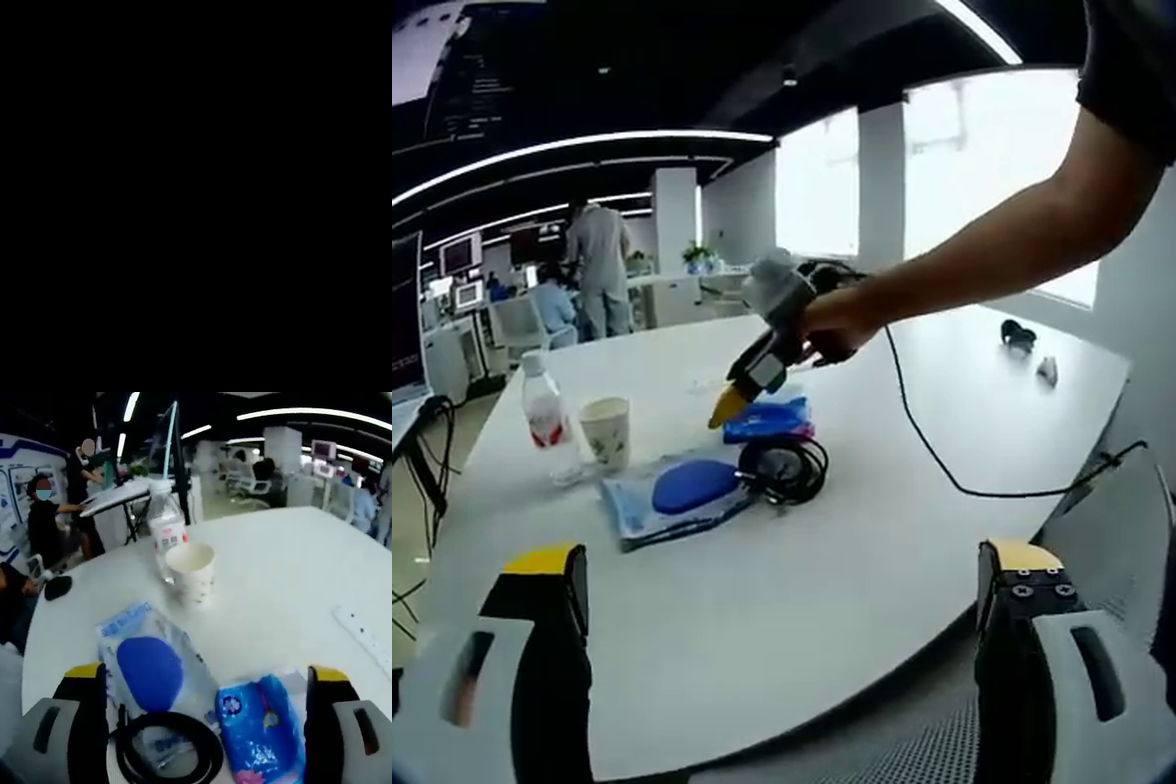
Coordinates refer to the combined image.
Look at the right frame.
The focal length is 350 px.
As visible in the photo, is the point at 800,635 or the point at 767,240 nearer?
the point at 800,635

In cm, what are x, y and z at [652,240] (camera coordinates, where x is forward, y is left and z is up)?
(536.5, 228.7, 268.0)

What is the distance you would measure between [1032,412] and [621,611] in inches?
29.17

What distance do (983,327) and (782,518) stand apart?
125.8cm

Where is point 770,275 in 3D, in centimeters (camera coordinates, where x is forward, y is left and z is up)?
(35.1, 1.4, 12.4)

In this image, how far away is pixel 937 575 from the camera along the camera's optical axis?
269 mm

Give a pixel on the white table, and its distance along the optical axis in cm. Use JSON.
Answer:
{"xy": [871, 558], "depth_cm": 29.7}

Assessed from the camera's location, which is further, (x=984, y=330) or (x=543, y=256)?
(x=543, y=256)

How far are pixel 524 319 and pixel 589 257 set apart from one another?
67.1cm

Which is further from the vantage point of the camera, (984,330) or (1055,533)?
(984,330)

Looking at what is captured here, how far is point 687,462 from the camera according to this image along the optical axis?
1.383 ft

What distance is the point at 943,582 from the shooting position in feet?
0.856

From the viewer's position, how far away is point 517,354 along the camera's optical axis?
81.35 inches

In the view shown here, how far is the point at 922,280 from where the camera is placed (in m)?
0.302

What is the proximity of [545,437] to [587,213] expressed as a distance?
2.524 metres

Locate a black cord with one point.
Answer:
[950,475]

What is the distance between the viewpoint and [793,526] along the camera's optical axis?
1.109 feet

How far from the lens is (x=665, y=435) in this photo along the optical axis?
505 millimetres

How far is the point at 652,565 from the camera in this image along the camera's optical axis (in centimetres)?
28.3
